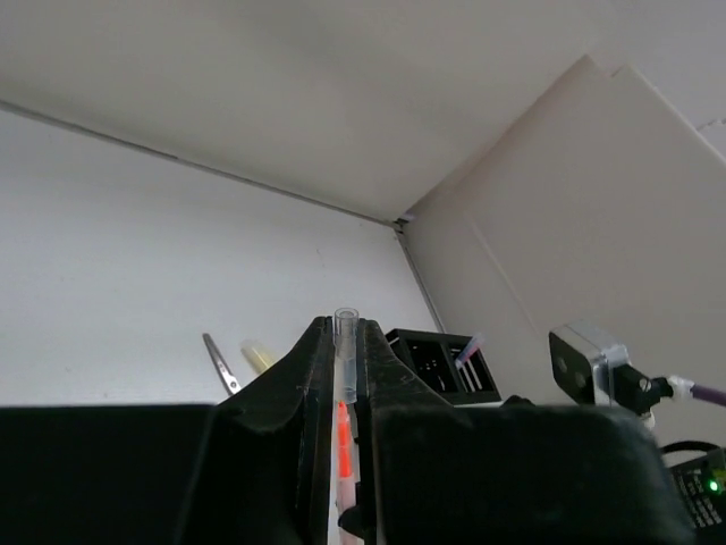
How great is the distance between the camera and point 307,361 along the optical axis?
102 millimetres

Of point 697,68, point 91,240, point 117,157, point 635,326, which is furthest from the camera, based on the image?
point 697,68

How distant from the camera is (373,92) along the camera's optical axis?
702mm

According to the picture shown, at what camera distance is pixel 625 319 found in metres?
0.74

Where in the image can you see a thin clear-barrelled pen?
(346, 346)

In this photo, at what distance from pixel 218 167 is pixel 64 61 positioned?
0.25m

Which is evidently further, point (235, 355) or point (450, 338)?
point (450, 338)

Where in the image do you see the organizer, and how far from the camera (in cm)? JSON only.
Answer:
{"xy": [437, 363], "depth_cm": 61.8}

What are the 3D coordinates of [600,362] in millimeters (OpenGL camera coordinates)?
(126, -45, -236)

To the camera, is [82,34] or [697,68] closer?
[82,34]

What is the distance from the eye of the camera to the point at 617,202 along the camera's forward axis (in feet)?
2.49

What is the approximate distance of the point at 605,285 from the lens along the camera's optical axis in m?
0.77

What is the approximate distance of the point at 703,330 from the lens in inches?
25.94

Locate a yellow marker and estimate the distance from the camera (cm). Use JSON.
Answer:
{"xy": [258, 358], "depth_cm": 55.9}

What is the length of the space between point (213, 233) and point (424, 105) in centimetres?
41.4

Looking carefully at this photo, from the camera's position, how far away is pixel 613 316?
74.8 cm

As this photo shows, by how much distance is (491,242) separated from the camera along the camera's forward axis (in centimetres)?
93.4

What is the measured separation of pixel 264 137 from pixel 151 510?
740 millimetres

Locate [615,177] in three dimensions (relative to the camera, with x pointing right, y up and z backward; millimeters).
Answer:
(431, 175, -762)

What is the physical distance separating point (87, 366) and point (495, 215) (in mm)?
774
